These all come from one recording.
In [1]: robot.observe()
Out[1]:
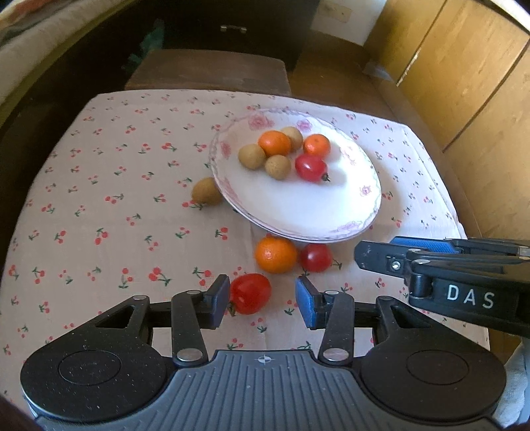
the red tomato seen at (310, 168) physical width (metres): 0.034
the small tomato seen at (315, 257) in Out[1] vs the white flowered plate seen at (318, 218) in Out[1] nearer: small tomato
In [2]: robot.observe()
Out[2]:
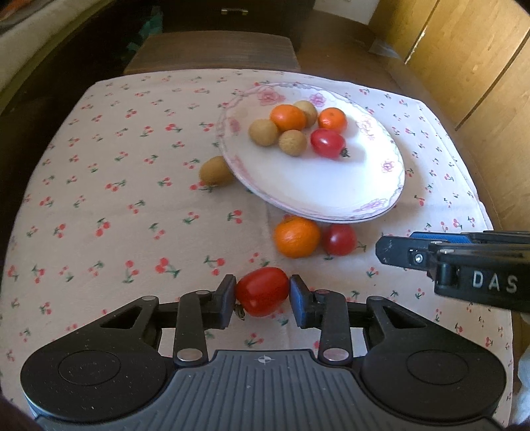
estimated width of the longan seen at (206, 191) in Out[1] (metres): 0.027
